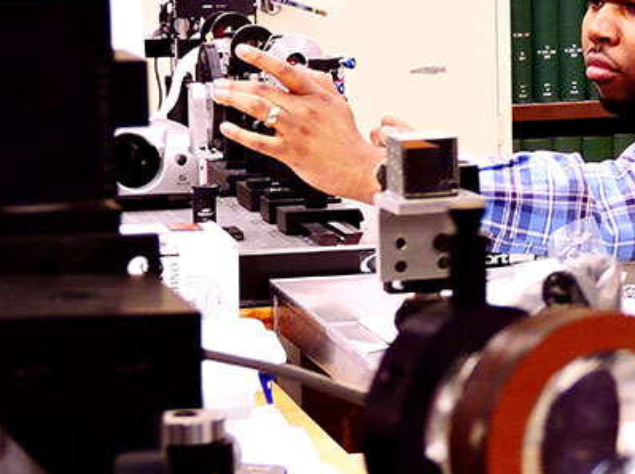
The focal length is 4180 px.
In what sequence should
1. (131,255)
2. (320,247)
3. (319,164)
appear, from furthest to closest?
(320,247), (319,164), (131,255)

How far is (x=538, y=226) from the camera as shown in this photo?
4632 mm

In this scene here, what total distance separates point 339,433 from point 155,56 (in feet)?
4.73

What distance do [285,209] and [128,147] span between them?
558 millimetres

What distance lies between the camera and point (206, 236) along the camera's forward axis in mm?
4475

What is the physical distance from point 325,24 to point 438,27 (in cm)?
24

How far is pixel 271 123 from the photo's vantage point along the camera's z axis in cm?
456

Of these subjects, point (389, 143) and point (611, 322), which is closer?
point (611, 322)

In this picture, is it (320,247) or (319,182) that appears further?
(320,247)

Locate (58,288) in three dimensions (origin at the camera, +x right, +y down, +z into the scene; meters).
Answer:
(-0.10, 0.02, 1.59)

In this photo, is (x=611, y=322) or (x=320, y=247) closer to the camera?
(x=611, y=322)

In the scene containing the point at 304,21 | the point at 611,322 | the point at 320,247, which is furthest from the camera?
the point at 304,21

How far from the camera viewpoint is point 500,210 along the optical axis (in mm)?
4587

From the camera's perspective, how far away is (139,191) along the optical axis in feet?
20.3

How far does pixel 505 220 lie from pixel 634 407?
3243 mm

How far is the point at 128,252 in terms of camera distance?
5.46 feet

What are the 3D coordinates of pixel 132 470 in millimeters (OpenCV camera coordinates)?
(-64, 80, 1445)

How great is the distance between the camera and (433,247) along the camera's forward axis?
177 centimetres

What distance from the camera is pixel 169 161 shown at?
20.5 ft

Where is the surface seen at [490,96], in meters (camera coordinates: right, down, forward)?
(0.35, -0.28, 8.40)

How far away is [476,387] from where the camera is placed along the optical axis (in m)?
1.32

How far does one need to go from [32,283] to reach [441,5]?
670 cm

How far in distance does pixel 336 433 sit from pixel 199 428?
3.21 metres
